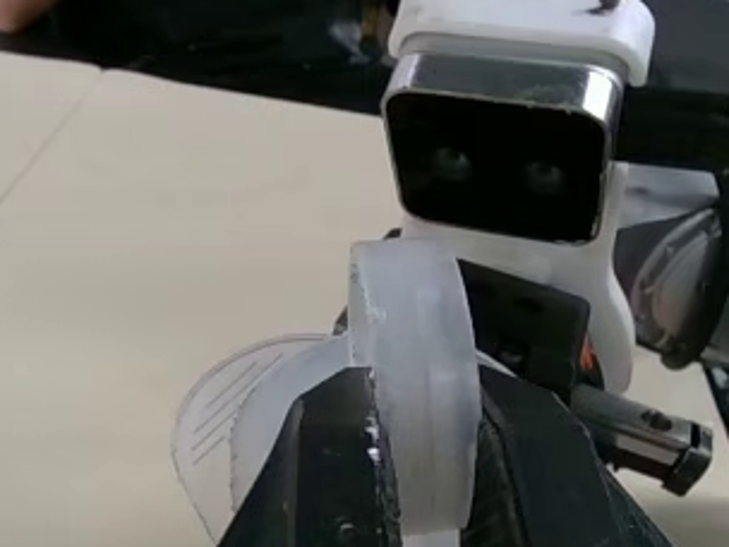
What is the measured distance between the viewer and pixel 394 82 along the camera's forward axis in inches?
7.05

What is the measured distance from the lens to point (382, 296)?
9.7 centimetres

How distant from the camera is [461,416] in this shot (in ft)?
0.288

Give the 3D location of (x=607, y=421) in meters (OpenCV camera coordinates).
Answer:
(0.058, 0.035, 0.226)

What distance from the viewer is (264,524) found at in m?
0.071

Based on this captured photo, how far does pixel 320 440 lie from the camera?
0.078m

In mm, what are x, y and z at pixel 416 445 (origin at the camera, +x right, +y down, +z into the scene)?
(5, 16, 88)

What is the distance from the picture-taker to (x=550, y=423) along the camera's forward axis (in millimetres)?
83

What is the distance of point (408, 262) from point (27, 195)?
0.475 m

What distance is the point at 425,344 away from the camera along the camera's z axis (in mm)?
92

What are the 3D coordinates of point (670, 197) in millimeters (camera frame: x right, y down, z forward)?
(94, -23, 296)

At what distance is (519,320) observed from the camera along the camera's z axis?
0.209 meters

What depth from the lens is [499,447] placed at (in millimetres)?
80
